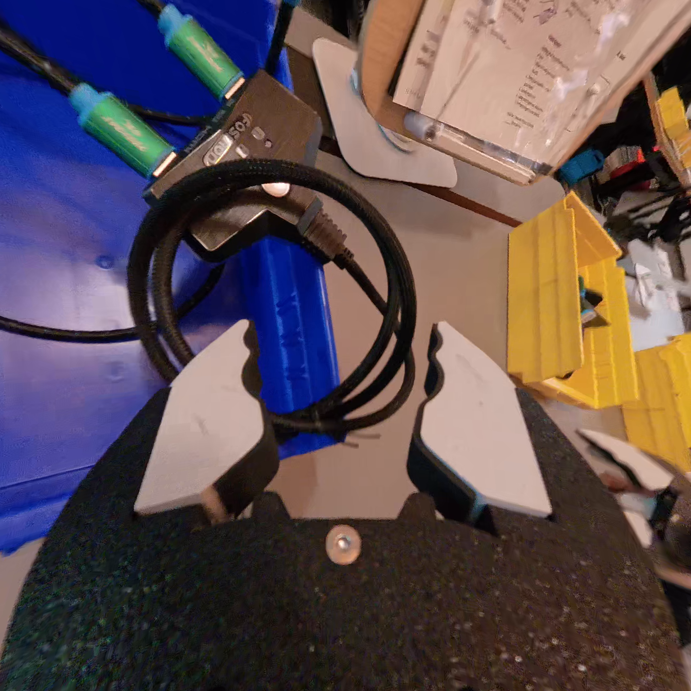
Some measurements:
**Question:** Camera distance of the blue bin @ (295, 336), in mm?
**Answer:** Depth: 192 mm.

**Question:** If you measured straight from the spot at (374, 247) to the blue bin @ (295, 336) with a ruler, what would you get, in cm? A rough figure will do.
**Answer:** Just about 20 cm.

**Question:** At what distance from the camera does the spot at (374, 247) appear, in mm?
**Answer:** Estimated at 342 mm.

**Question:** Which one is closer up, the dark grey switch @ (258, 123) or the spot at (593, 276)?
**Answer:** Going with the dark grey switch @ (258, 123).

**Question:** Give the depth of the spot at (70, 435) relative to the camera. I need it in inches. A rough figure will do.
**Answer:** Maybe 7 in.

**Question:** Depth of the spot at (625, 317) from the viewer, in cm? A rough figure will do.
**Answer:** The spot at (625, 317) sits about 51 cm away.

